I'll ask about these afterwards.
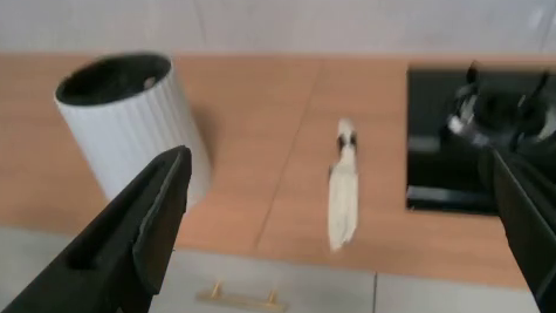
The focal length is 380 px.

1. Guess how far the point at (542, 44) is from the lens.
826 mm from the camera.
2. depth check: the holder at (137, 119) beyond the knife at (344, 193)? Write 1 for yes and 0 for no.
0
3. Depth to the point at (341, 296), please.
The camera is 589 mm from the point at (341, 296).
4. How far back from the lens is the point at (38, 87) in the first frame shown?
The camera is 984 mm from the point at (38, 87) in the first frame shown.
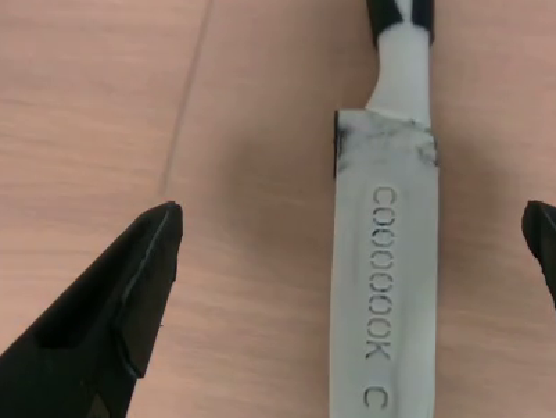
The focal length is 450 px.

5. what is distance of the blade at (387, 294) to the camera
It's roughly 189 mm from the lens.
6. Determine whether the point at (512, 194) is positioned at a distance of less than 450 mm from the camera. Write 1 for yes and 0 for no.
1
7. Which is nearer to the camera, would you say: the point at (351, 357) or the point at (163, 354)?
The point at (351, 357) is nearer the lens.
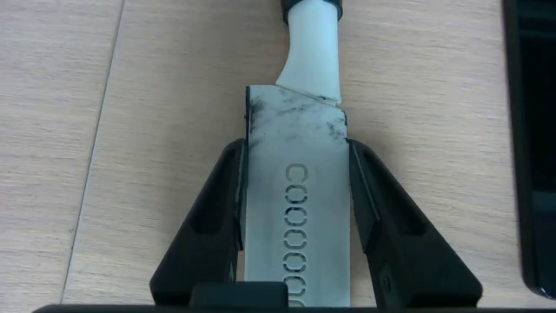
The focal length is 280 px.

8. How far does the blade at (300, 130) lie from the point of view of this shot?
It's about 130 mm away.
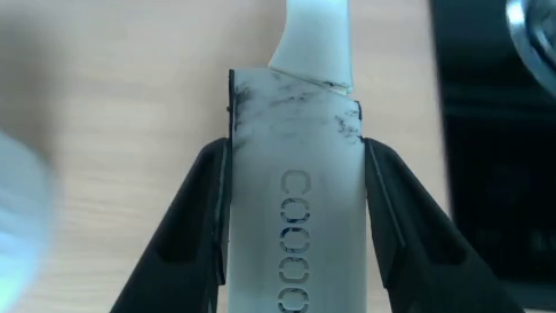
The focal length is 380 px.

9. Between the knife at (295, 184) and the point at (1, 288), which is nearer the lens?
The knife at (295, 184), it seems.
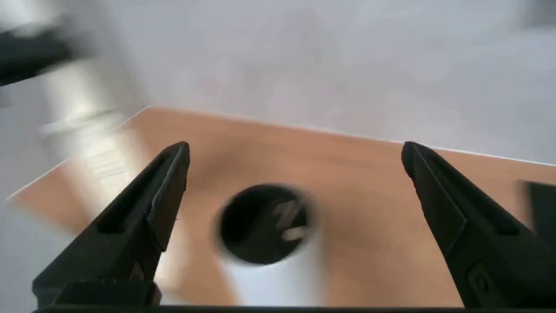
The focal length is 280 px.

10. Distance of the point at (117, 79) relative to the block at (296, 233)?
I'd say 1052 mm.
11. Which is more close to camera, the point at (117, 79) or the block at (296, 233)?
Closer: the block at (296, 233)
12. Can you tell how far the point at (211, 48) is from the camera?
The point at (211, 48) sits about 898 mm away.
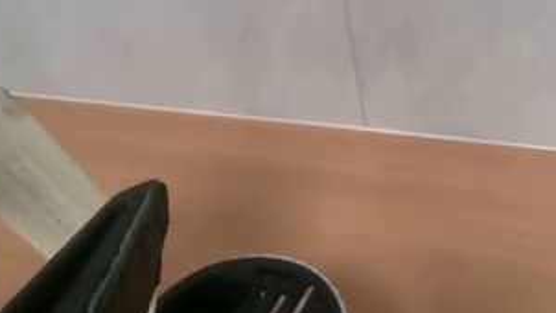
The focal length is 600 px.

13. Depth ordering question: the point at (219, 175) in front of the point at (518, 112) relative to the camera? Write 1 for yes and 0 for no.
0
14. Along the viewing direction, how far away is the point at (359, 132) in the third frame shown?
152 mm, roughly.
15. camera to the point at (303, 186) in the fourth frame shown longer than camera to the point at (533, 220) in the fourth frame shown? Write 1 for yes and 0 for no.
0
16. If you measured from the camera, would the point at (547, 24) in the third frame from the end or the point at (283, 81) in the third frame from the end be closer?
The point at (283, 81) in the third frame from the end sits closer.
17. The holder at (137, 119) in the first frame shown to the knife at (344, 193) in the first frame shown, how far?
About 289 mm.
